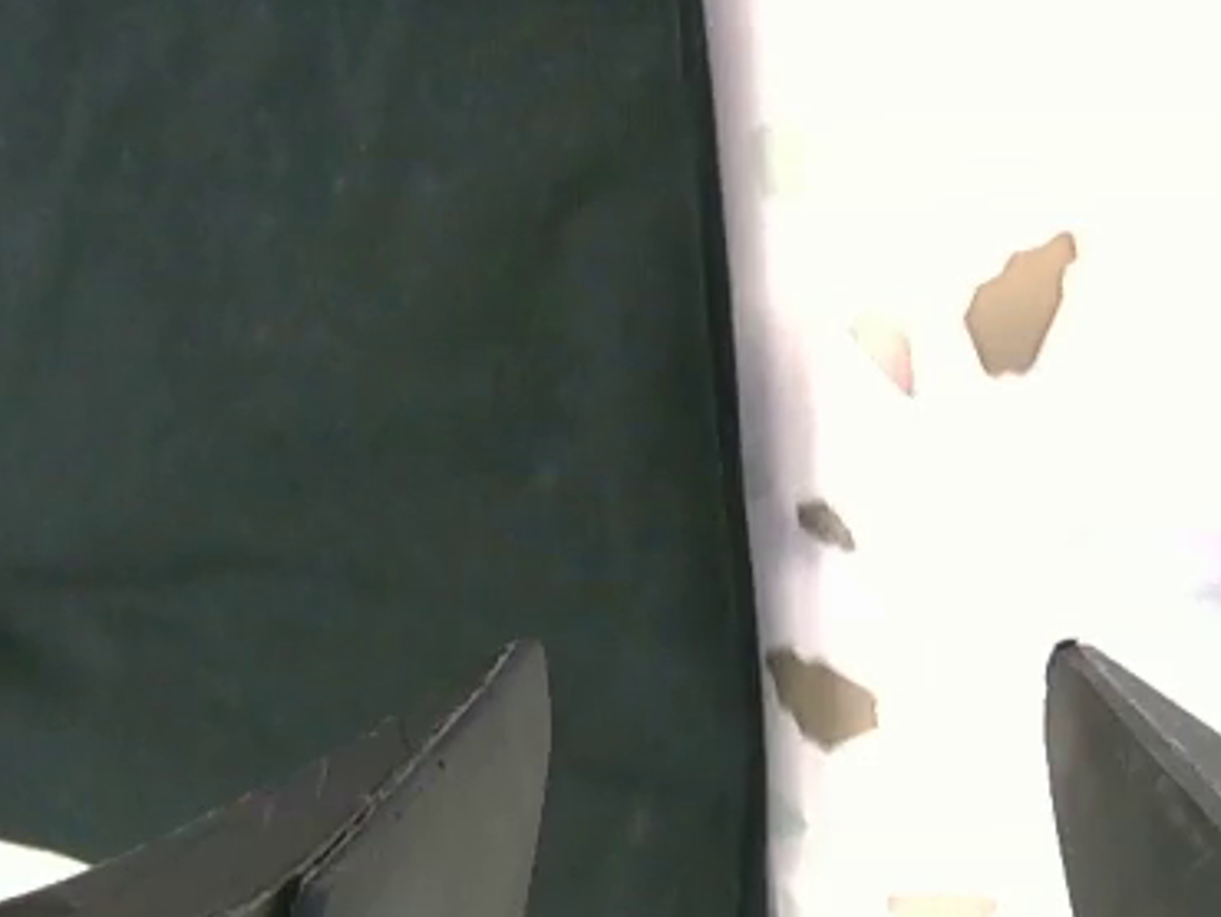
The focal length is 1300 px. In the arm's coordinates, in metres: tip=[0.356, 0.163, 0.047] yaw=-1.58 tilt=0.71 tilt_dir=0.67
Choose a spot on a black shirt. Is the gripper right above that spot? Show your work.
Black shirt: at (219, 206)
Going straight down, the gripper lands at: (927, 569)
Gap right in the picture ≈ -0.123 m
Gap up in the picture ≈ 0.045 m
Picture right, in the arm's axes = (cos(yaw), sin(yaw)) = (cos(-1.58), sin(-1.58)) = (-0.009, -1.000)
Picture up, in the arm's axes = (-sin(yaw), cos(yaw)) = (1.000, -0.009)
Move = gap right × picture right + gap up × picture up = -0.123 × (-0.009, -1.000) + 0.045 × (1.000, -0.009) = (0.046, 0.123) m
New position = tip + move = (0.356, 0.163) + (0.046, 0.123) = (0.402, 0.286) m
Length of the move = √(0.046² + 0.123²) = 0.131 m
Lined up (within 0.02 m)? 0.131 ≥ 0.02, so no
